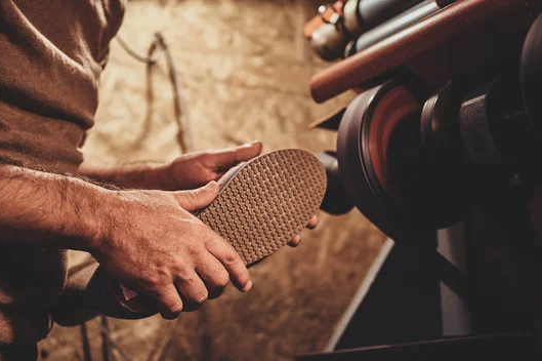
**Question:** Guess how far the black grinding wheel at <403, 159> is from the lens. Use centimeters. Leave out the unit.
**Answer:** 58.3

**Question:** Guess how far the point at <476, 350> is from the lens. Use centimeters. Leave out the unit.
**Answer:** 48.0

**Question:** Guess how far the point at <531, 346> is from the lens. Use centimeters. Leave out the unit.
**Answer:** 46.4

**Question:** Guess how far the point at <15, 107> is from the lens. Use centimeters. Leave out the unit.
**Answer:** 55.6

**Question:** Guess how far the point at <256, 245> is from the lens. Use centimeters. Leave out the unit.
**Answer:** 53.8

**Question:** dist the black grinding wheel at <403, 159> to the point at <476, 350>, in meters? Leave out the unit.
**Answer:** 0.218

